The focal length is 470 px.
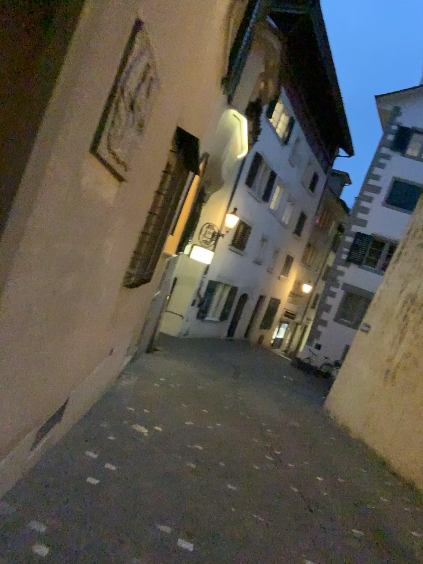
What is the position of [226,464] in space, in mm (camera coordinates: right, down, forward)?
(168, 1982, 4930)

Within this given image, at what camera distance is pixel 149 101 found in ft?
9.16

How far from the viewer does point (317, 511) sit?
4562 mm

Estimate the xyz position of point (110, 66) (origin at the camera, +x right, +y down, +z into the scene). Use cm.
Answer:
(-40, -83, 186)

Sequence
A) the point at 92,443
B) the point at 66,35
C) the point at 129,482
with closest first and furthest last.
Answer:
1. the point at 66,35
2. the point at 129,482
3. the point at 92,443

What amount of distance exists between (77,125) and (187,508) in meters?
2.88

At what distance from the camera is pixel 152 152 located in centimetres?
354

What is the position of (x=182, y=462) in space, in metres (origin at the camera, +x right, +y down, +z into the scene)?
(-0.27, 1.77, 4.46)

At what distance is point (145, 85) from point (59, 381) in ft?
6.56

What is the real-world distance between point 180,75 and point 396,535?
4.61 metres

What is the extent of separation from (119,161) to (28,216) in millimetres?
962

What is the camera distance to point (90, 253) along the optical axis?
108 inches

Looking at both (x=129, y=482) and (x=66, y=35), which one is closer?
(x=66, y=35)

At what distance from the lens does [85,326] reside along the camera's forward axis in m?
3.38

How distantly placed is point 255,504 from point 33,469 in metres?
2.03

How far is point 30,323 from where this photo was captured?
209 centimetres

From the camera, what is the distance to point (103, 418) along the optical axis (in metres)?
4.75

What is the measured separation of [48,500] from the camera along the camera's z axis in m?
2.79

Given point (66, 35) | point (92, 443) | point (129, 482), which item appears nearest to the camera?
point (66, 35)

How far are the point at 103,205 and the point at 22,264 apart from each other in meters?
1.01

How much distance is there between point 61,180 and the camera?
182 cm
